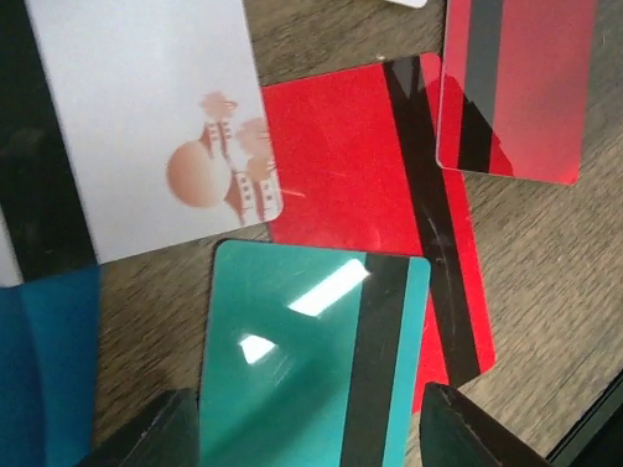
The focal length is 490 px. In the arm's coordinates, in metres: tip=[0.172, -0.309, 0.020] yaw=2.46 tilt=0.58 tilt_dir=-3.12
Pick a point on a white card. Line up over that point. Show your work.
White card: pixel (141, 37)
Where the gripper would land: (283, 393)
Gap right in the picture ≈ -0.027 m
Gap up in the picture ≈ 0.072 m
Picture right, in the arm's axes = (cos(yaw), sin(yaw)) = (cos(2.46), sin(2.46)) = (-0.777, 0.630)
Picture up, in the arm's axes = (-sin(yaw), cos(yaw)) = (-0.630, -0.777)
Move = gap right × picture right + gap up × picture up = -0.027 × (-0.777, 0.630) + 0.072 × (-0.630, -0.777) = (-0.024, -0.073) m
New position = tip + move = (0.172, -0.309) + (-0.024, -0.073) = (0.148, -0.382) m
Length of the move = √((-0.024)² + (-0.073)²) = 0.077 m
Lined up before the move (within 0.02 m)? 0.077 ≥ 0.02, so no
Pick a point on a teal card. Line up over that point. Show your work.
Teal card: pixel (315, 340)
Where the gripper would land: (283, 393)
Gap right in the picture ≈ 0.008 m
Gap up in the picture ≈ 0.011 m
Picture right, in the arm's axes = (cos(yaw), sin(yaw)) = (cos(2.46), sin(2.46)) = (-0.777, 0.630)
Picture up, in the arm's axes = (-sin(yaw), cos(yaw)) = (-0.630, -0.777)
Move = gap right × picture right + gap up × picture up = 0.008 × (-0.777, 0.630) + 0.011 × (-0.630, -0.777) = (-0.013, -0.004) m
New position = tip + move = (0.172, -0.309) + (-0.013, -0.004) = (0.159, -0.313) m
Length of the move = √((-0.013)² + (-0.004)²) = 0.014 m
Lined up before the move (within 0.02 m)? 0.014 < 0.02, so yes
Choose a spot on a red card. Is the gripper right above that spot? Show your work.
Red card: pixel (364, 185)
Where the gripper would land: (283, 393)
Gap right in the picture ≈ 0.021 m
Gap up in the picture ≈ 0.045 m
Picture right, in the arm's axes = (cos(yaw), sin(yaw)) = (cos(2.46), sin(2.46)) = (-0.777, 0.630)
Picture up, in the arm's axes = (-sin(yaw), cos(yaw)) = (-0.630, -0.777)
Move = gap right × picture right + gap up × picture up = 0.021 × (-0.777, 0.630) + 0.045 × (-0.630, -0.777) = (-0.045, -0.022) m
New position = tip + move = (0.172, -0.309) + (-0.045, -0.022) = (0.127, -0.331) m
Length of the move = √((-0.045)² + (-0.022)²) = 0.050 m
Lined up (within 0.02 m)? 0.050 ≥ 0.02, so no
